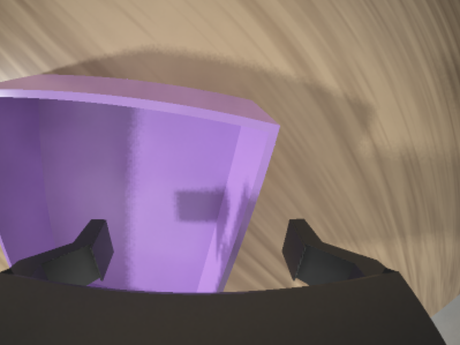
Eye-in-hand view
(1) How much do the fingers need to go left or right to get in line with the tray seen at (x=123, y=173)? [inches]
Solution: My estimate is 1.5 inches left.
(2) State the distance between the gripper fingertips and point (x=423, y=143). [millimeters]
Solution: Around 146 millimeters, I'd say.
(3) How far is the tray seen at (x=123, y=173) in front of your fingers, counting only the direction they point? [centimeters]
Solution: That'd be 2.6 centimeters.
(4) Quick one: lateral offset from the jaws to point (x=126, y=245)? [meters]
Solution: 0.043 meters left.
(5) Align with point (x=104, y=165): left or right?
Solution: Should be left.
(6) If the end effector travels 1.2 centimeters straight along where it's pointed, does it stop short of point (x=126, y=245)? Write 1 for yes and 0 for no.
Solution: 1
